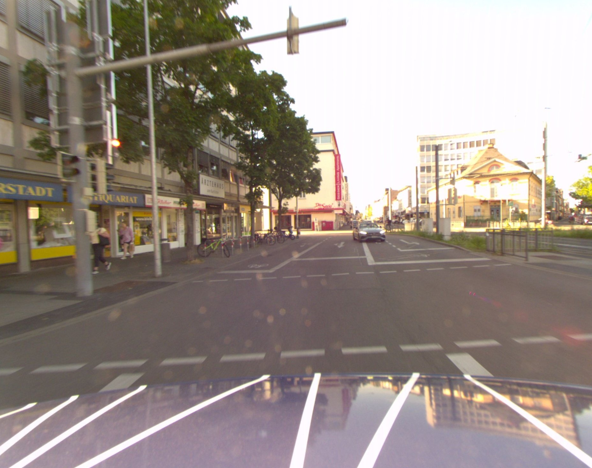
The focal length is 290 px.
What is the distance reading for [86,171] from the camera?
7.31 m

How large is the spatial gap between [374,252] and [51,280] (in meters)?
11.7

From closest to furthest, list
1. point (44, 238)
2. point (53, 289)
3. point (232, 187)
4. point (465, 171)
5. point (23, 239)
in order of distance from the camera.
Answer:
point (53, 289), point (23, 239), point (44, 238), point (232, 187), point (465, 171)

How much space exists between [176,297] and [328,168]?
41701 millimetres

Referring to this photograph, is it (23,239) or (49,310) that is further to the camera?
(23,239)

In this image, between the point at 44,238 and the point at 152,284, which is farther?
the point at 44,238

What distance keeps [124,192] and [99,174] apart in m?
5.55

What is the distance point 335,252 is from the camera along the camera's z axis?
1417 centimetres

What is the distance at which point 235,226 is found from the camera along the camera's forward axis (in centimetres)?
2683

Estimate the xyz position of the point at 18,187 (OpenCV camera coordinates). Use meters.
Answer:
(-7.68, -1.30, 8.78)

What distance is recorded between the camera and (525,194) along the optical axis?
149 ft

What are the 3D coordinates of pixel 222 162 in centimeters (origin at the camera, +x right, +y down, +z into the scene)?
(-591, -588, 2429)

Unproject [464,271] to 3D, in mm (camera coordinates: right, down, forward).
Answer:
(4782, 1051, 7829)

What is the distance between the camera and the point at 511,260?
351 inches

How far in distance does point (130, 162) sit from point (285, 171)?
12689mm

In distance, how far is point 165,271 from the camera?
11005 millimetres

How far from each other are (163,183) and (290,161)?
35.3ft

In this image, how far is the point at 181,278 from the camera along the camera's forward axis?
31.7ft

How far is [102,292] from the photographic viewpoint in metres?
8.04

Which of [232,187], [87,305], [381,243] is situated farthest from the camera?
[232,187]

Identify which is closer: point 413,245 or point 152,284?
point 152,284

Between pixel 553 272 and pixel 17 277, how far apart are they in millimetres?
15876

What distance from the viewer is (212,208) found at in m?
25.6
